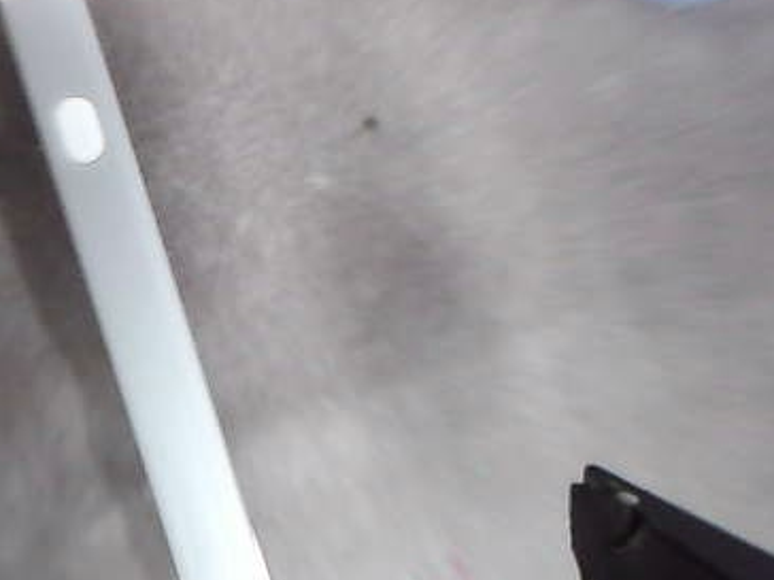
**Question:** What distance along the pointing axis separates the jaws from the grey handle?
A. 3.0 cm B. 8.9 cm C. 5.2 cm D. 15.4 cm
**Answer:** B

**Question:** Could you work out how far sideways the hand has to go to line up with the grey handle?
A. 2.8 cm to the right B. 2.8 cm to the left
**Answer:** B

